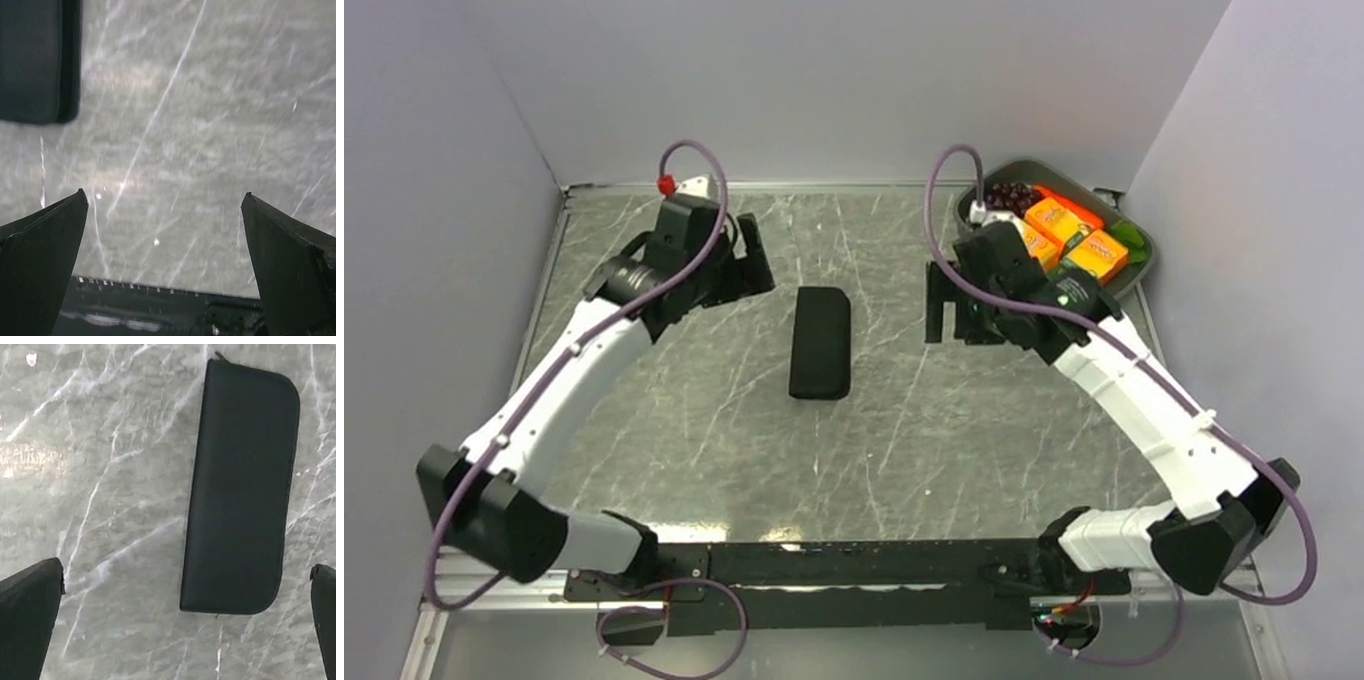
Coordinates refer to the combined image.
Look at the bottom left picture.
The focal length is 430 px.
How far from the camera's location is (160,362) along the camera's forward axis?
14.99 inches

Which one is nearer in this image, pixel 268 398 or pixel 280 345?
pixel 268 398

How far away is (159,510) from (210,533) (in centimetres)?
5.0

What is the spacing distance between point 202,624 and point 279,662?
9.2 centimetres

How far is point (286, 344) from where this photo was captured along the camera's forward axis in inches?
15.94

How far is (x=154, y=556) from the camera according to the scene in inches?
15.15

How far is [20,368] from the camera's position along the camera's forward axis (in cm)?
35.7

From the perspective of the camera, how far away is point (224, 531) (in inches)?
14.89

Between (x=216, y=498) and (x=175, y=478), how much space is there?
0.133 feet

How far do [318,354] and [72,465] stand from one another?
259mm

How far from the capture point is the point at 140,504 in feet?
1.249

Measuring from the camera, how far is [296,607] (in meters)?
0.416

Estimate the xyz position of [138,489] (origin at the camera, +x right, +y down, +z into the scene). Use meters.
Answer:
(-0.025, -0.020, 0.380)

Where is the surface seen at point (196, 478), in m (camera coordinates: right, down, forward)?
(0.026, -0.029, 0.378)

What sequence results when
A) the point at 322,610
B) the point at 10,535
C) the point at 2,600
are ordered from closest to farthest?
the point at 2,600 → the point at 322,610 → the point at 10,535

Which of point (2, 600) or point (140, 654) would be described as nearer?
point (2, 600)

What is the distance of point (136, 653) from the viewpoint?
15.12 inches
